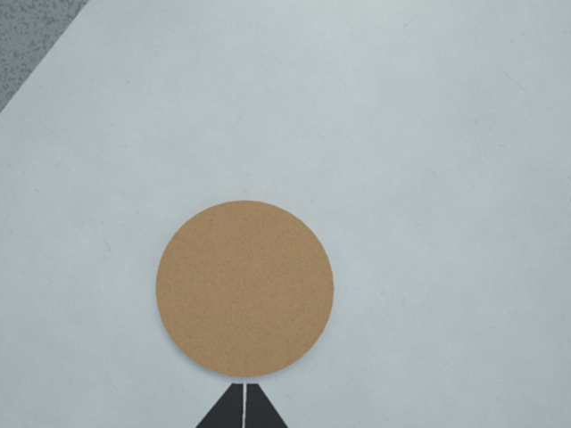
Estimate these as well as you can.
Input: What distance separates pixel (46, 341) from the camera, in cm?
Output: 22.6 centimeters.
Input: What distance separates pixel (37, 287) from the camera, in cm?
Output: 22.5 centimeters.
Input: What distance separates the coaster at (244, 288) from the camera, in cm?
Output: 22.8 centimeters.
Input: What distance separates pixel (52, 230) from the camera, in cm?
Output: 22.4 centimeters.
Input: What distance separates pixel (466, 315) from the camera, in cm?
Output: 24.1 centimeters.
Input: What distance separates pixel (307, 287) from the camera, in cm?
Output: 23.1 centimeters.
